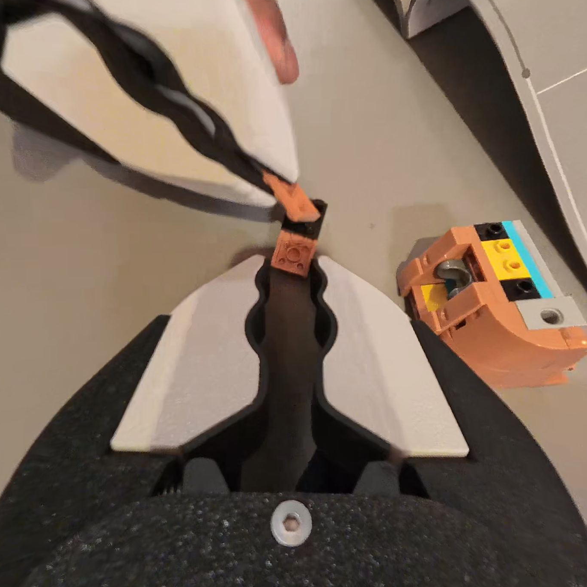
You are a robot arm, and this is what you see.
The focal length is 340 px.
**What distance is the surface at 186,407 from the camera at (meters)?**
Approximately 0.071 meters.

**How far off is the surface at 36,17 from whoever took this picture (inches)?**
Approximately 4.0 inches.

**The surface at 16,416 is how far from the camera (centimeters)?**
Approximately 16.1 centimeters.

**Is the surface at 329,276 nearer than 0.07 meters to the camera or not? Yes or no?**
No.

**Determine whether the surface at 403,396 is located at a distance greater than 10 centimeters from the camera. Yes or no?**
No.

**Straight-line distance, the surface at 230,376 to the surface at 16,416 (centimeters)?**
Approximately 14.6 centimeters.

